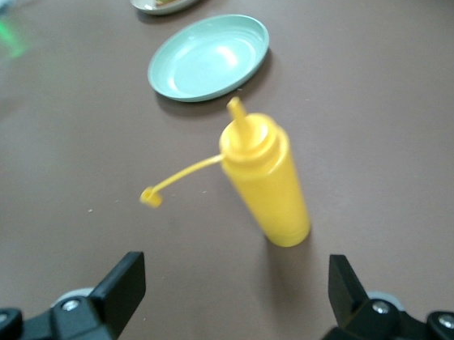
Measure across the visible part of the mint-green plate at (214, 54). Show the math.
Real span ~ 19.6 cm
Opposite edges: (150, 82), (267, 35)
Span in the image = sqrt((267 - 150)**2 + (82 - 35)**2) = 126 px
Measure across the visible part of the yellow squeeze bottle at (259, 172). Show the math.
Real span ~ 4.5 cm
Opposite edges: (230, 180), (294, 163)
Span in the image = sqrt((294 - 230)**2 + (180 - 163)**2) = 66 px
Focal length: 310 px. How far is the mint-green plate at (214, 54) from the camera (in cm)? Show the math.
Distance from the camera = focal length * real span / span in the image = 310 * 19.6 / 126 = 48.2 cm
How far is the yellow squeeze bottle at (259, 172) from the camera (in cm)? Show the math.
Distance from the camera = focal length * real span / span in the image = 310 * 4.5 / 66 = 21.1 cm
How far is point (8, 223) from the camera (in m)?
0.420
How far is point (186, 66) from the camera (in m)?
0.519
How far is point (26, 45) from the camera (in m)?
0.760
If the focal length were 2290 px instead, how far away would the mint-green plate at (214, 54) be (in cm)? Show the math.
Distance from the camera = focal length * real span / span in the image = 2290 * 19.6 / 126 = 356.2 cm
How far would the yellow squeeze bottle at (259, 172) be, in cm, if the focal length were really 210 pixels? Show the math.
Distance from the camera = focal length * real span / span in the image = 210 * 4.5 / 66 = 14.3 cm
